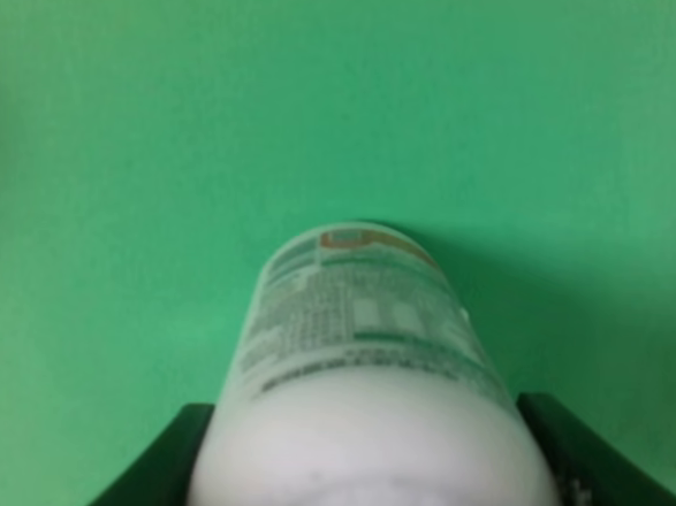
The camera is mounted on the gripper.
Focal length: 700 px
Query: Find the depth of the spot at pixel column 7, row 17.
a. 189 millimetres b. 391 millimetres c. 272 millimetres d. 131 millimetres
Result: a
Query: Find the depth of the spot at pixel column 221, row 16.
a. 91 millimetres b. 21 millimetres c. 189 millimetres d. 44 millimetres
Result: c
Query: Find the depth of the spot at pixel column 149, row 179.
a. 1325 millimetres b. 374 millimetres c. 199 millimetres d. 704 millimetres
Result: c
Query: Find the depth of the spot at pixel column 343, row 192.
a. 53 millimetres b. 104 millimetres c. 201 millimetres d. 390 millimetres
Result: c
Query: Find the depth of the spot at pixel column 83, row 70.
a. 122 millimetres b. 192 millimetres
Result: b
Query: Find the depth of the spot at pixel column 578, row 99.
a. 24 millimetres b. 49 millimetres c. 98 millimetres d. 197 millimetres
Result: d
